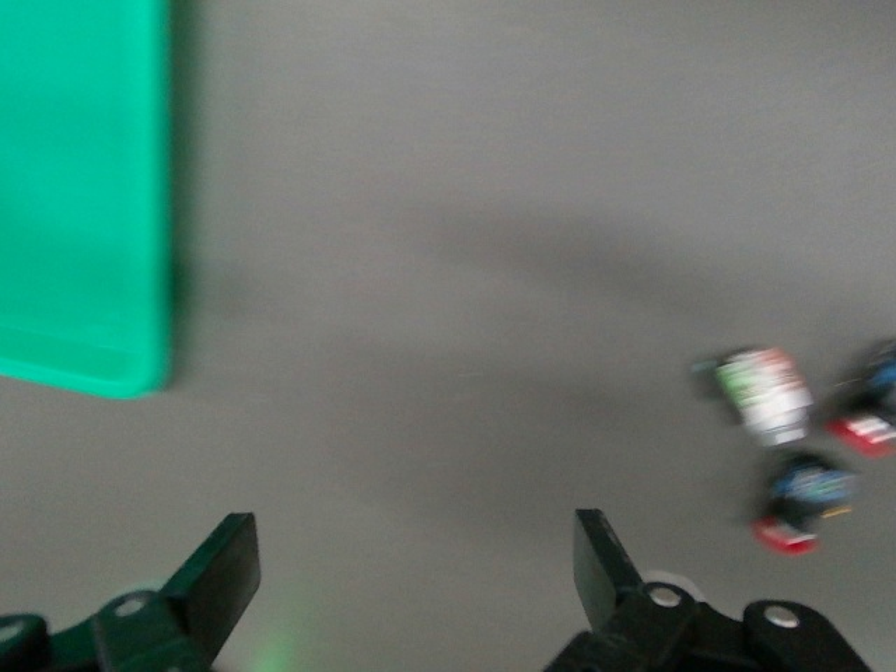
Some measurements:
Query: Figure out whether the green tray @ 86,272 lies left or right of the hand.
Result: It's left for the green tray @ 86,272.
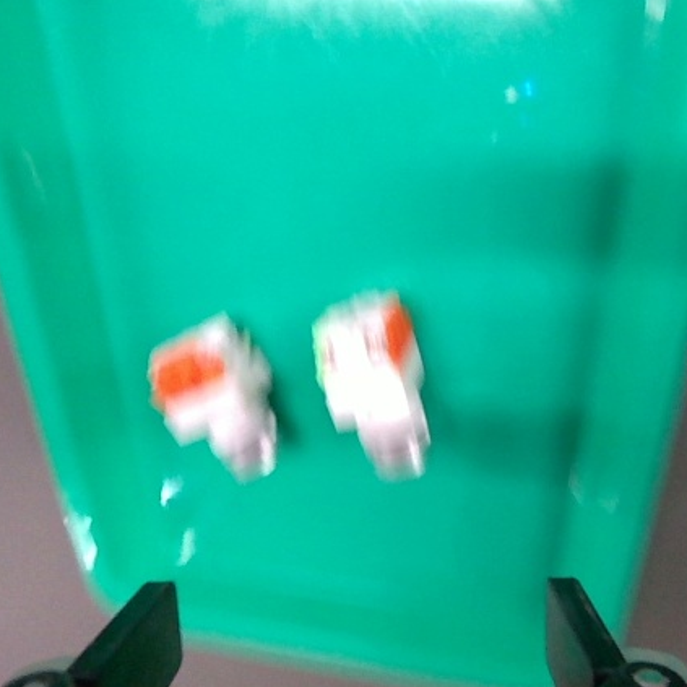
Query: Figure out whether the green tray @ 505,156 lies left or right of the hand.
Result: It's right for the green tray @ 505,156.
